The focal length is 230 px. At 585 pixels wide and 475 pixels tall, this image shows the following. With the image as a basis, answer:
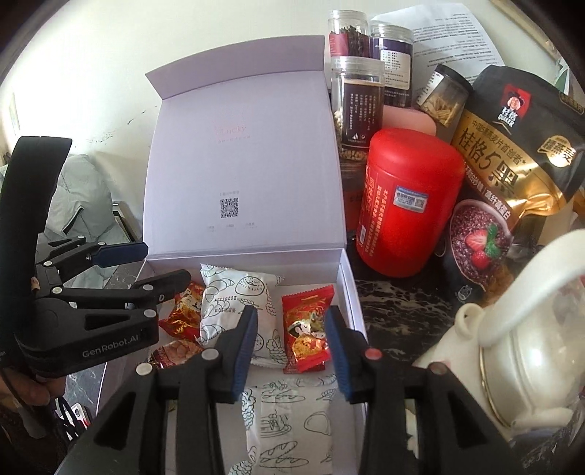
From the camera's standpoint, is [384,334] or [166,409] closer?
[166,409]

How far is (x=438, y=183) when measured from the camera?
15.3cm

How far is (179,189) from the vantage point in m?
0.218

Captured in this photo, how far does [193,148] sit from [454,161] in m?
0.267

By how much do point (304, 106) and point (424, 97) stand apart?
0.542ft

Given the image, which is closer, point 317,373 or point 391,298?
point 317,373

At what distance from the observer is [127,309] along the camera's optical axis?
94 mm

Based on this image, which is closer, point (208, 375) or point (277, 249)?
point (208, 375)

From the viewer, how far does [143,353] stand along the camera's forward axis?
186 mm

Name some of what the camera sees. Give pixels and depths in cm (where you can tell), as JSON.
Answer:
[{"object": "white pastry packet", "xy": [239, 300]}, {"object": "open white gift box", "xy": [353, 292], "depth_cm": 18.3}, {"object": "red canister", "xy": [406, 205], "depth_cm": 17.8}]

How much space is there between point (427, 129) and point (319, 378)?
30.3 cm

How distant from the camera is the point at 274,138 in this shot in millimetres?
213

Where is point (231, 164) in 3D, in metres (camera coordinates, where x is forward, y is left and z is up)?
(0.215, 0.060, 0.091)

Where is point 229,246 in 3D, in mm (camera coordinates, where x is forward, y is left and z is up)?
(215, 60, 7)

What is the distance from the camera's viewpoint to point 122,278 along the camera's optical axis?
0.924 ft

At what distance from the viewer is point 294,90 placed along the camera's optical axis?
0.213 meters

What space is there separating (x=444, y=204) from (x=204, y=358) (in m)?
0.214

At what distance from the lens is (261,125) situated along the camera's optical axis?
0.214 metres
